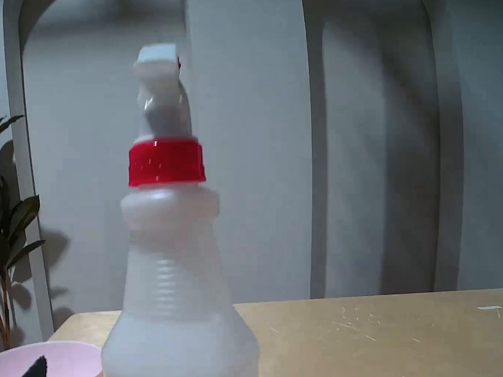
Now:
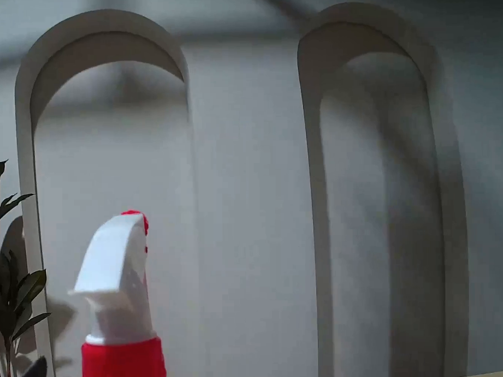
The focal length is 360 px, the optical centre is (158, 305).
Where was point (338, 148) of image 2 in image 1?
[339, 75]
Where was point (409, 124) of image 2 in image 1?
[411, 56]
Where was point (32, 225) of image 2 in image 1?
[23, 149]
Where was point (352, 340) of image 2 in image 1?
[343, 272]
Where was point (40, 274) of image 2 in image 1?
[33, 201]
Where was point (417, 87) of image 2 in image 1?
[421, 20]
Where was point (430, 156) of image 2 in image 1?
[431, 90]
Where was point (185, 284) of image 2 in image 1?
hidden
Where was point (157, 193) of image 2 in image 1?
hidden
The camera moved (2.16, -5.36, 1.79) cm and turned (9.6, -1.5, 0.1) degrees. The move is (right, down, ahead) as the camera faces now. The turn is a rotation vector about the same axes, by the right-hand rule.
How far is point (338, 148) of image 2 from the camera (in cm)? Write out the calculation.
In image 1: (339, 75)
Lens distortion: too large to triangulate
Depth: about 170.3 cm
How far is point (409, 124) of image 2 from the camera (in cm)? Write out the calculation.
In image 1: (411, 56)
Lens distortion: too large to triangulate
Depth: about 166.8 cm
